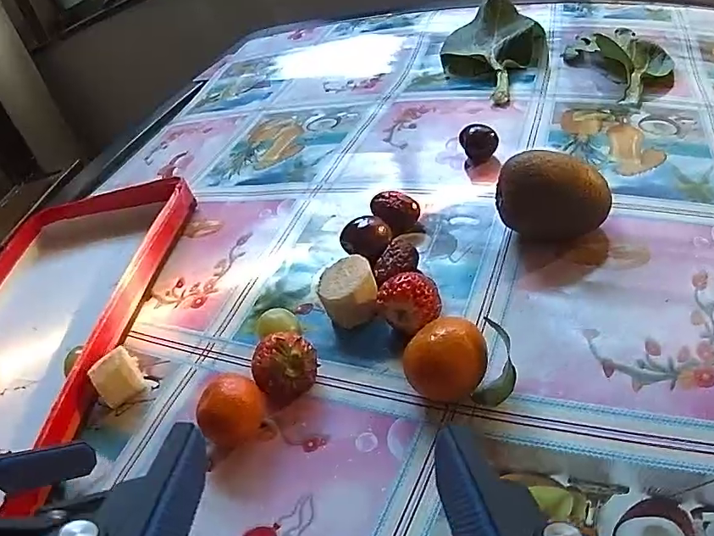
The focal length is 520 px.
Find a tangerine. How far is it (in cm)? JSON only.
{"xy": [231, 408], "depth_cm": 21.9}
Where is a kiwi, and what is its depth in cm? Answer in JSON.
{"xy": [555, 194], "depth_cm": 23.7}
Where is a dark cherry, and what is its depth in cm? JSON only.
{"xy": [477, 139], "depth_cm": 31.7}
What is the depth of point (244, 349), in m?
0.28
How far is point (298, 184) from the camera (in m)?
0.38
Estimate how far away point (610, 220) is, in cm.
25.5
